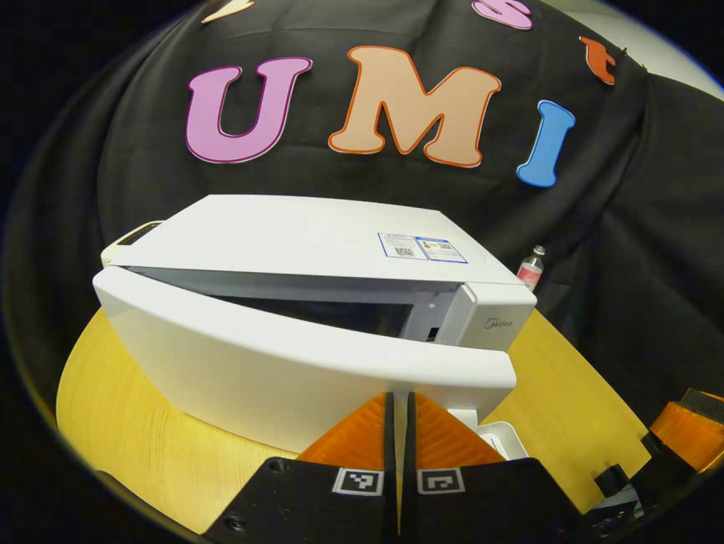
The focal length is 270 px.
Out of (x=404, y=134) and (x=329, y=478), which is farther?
(x=404, y=134)

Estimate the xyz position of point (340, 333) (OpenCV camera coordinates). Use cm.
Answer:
(-1.2, 3.7, 14.1)

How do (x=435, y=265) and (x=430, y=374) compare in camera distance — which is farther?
(x=435, y=265)

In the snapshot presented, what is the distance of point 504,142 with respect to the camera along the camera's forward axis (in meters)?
0.51

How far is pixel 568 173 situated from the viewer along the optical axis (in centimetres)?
54.4

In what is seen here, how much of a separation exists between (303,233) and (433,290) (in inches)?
5.70

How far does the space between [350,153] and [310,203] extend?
23.2 centimetres

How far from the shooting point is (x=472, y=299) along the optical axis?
0.20 metres

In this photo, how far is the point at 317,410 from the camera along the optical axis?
0.484 feet

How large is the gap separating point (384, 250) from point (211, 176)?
54.5 cm

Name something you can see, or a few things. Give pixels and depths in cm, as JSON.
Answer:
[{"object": "microwave", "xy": [301, 253], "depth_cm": 22.9}]

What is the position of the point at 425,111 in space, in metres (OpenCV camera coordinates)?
(0.119, -0.393, 0.470)

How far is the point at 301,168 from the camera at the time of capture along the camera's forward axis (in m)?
0.55

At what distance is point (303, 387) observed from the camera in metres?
0.14

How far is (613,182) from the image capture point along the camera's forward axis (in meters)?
0.51

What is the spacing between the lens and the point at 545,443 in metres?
0.26

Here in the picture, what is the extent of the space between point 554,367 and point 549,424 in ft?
0.54
